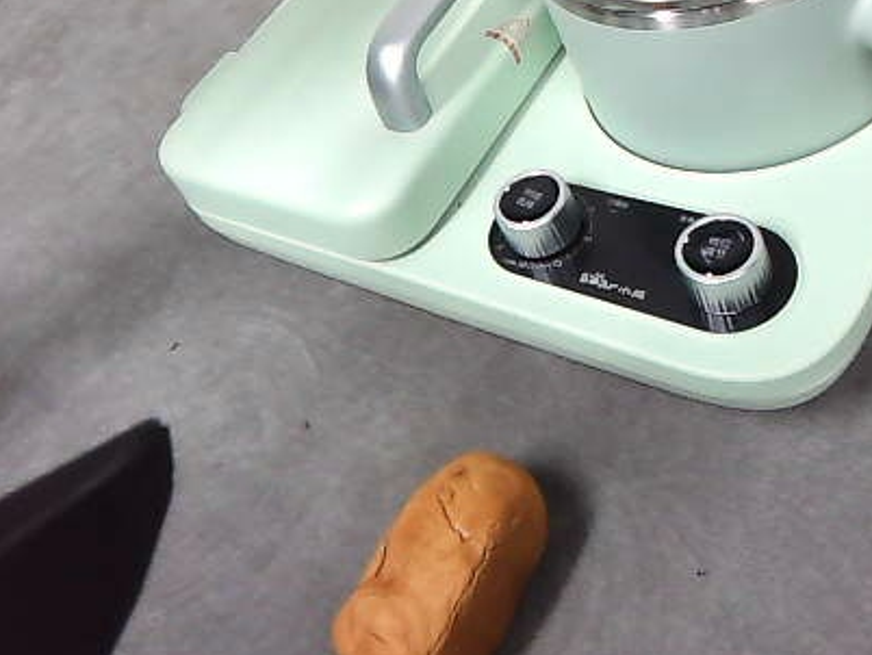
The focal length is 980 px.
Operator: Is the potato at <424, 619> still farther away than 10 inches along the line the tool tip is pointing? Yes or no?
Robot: no
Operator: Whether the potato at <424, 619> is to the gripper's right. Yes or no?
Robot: no
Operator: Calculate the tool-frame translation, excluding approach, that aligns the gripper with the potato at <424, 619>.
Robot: left: 1.5 inches / down: 7.1 inches
